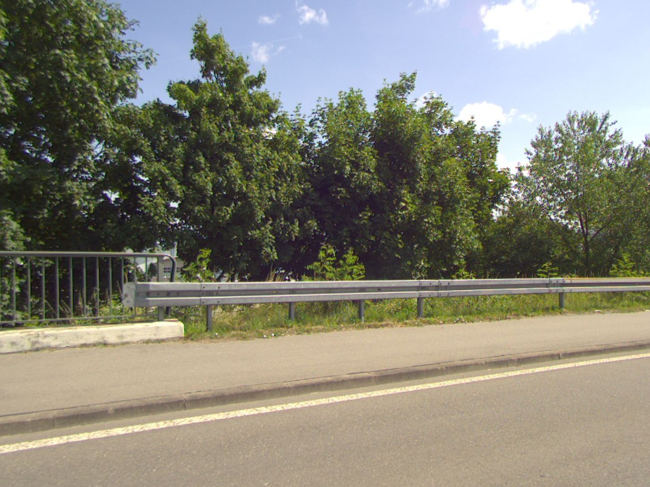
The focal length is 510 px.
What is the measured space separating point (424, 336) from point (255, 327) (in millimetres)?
2483

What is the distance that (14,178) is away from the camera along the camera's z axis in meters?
8.09

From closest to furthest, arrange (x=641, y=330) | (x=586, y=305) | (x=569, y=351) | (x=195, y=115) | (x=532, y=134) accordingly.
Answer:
(x=569, y=351), (x=641, y=330), (x=195, y=115), (x=586, y=305), (x=532, y=134)

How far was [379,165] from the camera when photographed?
11606mm

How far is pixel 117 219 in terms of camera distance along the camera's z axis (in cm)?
979

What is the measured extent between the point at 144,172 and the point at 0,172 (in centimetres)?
211

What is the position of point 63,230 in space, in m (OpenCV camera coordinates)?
(-5.93, -0.28, 11.62)

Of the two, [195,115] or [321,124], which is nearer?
[195,115]

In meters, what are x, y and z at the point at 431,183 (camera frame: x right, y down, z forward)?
(2.47, -1.34, 11.96)

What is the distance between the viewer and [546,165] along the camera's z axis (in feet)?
57.1

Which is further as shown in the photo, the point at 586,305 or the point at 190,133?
the point at 586,305

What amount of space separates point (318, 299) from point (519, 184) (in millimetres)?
11517

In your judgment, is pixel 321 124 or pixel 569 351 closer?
pixel 569 351

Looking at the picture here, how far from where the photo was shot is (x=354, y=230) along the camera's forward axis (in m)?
11.6

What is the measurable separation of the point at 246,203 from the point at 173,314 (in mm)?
2350

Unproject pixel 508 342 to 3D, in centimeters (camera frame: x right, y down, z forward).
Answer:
(255, 132, 716)

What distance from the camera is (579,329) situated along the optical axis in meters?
8.51

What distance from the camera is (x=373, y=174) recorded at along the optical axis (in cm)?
1140

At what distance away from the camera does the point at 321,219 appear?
11824mm

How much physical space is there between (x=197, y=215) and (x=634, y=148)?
15.1 m

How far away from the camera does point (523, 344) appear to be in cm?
709

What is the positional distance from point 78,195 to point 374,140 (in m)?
6.54

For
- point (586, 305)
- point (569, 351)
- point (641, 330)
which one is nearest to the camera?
point (569, 351)
